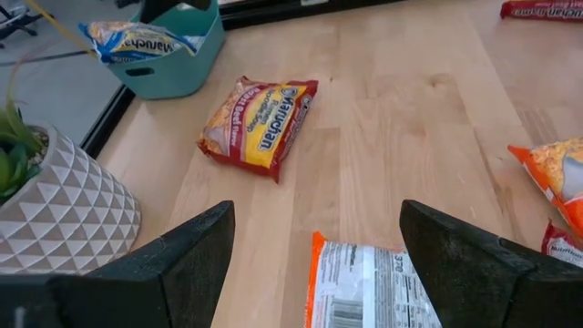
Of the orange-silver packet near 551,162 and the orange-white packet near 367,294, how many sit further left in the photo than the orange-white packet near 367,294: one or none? None.
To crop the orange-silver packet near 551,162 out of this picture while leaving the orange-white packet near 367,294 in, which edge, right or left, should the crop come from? Right.
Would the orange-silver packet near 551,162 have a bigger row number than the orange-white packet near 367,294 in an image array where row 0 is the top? No.
